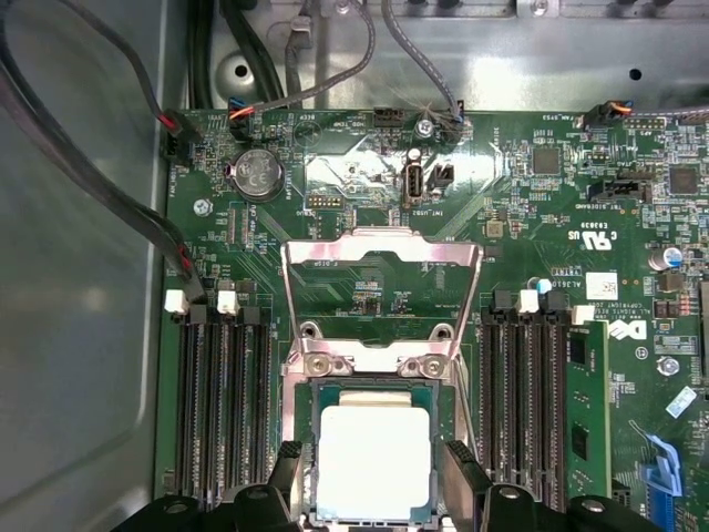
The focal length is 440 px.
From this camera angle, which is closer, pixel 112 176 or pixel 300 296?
pixel 112 176

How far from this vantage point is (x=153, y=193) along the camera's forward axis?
0.181 m

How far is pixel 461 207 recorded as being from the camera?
185mm

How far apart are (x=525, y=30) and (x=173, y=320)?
0.206 m

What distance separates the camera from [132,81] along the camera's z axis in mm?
163

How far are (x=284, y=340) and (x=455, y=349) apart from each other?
0.230ft

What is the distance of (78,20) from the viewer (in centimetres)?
13.1

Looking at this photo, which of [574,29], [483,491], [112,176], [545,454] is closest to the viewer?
[483,491]

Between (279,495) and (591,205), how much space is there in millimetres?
164

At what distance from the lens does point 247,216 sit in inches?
7.35

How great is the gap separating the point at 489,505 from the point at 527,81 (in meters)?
0.185

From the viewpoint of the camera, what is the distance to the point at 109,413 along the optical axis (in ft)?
0.500

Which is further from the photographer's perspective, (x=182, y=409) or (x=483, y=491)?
(x=182, y=409)

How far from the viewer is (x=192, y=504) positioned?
0.344 ft

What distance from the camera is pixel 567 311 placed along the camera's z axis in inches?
6.74

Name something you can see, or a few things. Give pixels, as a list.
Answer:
- cpu cover (383, 239)

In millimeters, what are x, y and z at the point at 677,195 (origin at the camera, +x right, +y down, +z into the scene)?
(137, -32, 184)

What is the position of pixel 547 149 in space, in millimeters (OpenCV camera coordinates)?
(82, -52, 186)
